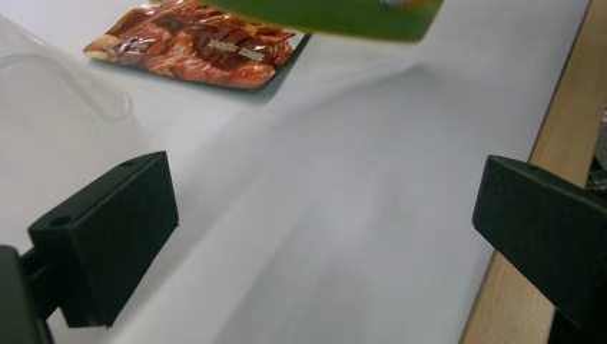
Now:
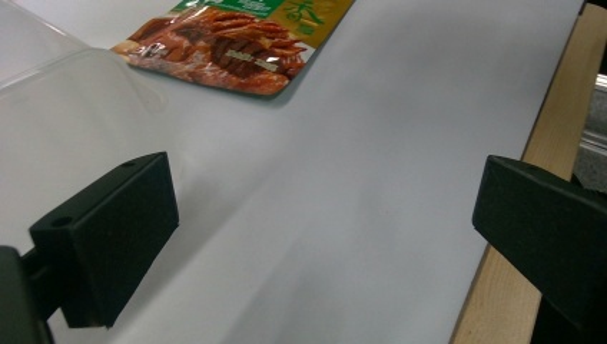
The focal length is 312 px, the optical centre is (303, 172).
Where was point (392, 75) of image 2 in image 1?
[390, 58]
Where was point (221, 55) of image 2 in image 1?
[203, 46]
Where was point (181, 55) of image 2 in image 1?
[161, 48]
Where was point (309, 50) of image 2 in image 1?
[298, 36]
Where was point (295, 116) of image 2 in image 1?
[283, 110]
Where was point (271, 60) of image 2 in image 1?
[257, 49]
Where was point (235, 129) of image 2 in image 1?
[219, 127]
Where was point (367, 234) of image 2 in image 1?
[360, 240]
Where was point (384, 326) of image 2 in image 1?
out of view
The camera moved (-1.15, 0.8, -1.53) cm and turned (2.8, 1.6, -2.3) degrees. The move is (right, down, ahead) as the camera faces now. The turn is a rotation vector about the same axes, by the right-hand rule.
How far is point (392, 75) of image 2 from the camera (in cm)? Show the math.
Match in image 1: (390, 58)
Lens distortion: small
Without the rotation = (390, 58) rotated by (-2.8, -1.6, 2.3) degrees = (383, 79)
Parallax in x = 383 - 392 = -9 px, too small to triangulate
Depth ≈ 24.8 cm
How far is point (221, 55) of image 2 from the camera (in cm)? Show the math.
Match in image 1: (203, 46)
Lens distortion: small
Without the rotation = (203, 46) rotated by (-2.8, -1.6, 2.3) degrees = (200, 58)
Parallax in x = 200 - 221 = -21 px
Pixels from centre = 200 - 303 = -103 px
Depth = (focal length * move right - pixels from centre * move ahead) / parallax = (312 * (-1.15) - (-103) * (-1.53)) / (-21) = (-358.8 - 157.59) / (-21) = -516.39 / (-21) = 24.6 cm
